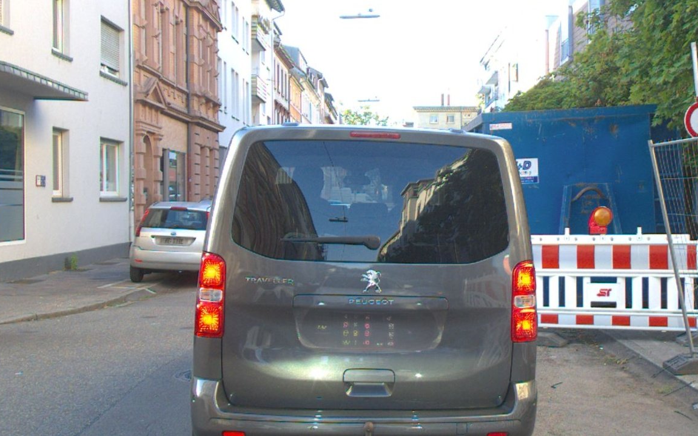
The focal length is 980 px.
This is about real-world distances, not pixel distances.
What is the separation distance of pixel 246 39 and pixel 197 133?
52.6 ft

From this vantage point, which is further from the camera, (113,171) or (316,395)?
(113,171)

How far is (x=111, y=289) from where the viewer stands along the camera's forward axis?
17.0m

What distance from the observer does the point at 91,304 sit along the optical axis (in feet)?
48.7

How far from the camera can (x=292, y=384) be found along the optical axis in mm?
4913

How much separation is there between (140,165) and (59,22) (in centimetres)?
599

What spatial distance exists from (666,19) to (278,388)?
25.5ft

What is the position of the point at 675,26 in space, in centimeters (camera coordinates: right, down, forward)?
(363, -203, 1060)

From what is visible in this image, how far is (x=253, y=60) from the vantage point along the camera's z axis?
54.8 metres

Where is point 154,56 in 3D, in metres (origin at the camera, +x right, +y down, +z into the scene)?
(-5.59, -4.46, 28.97)

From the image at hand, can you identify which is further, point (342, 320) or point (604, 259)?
point (604, 259)

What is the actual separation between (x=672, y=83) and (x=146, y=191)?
19569 mm

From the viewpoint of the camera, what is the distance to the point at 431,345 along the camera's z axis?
16.3ft

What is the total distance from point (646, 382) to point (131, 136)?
2050 centimetres

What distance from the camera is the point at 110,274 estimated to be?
2077 cm

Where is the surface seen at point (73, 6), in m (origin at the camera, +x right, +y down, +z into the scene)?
(-6.00, -4.42, 22.10)

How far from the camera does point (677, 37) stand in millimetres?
11547

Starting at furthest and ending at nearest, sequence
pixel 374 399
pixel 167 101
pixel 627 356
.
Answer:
pixel 167 101, pixel 627 356, pixel 374 399

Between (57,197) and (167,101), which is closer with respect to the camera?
(57,197)

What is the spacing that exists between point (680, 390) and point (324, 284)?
419cm

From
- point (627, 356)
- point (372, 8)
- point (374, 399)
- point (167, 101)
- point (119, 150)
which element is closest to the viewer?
point (374, 399)

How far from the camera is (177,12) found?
32.7m

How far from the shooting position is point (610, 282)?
12.1 m
